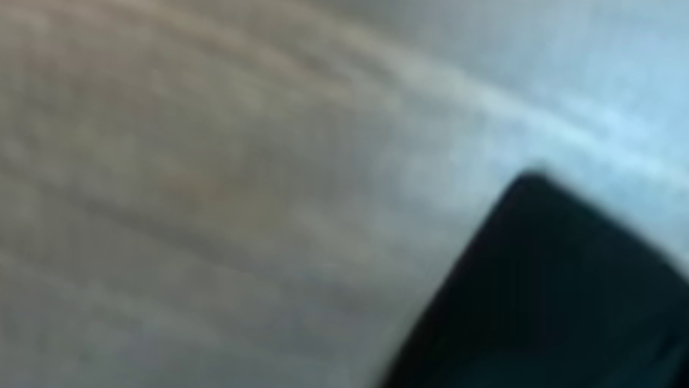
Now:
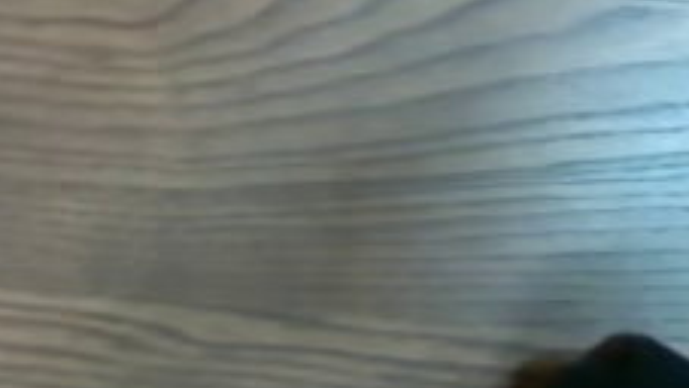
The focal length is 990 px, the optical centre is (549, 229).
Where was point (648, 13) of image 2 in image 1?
out of view
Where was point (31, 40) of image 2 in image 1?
out of view
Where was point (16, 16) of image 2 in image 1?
out of view
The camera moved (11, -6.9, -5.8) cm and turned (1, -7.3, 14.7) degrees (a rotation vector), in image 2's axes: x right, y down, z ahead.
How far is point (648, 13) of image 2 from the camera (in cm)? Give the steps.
Match in image 1: out of view, so can't triangulate
Depth by eye ~ 35.1 cm
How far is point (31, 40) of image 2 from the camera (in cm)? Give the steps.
Match in image 1: out of view, so can't triangulate
Depth by eye ~ 34.4 cm
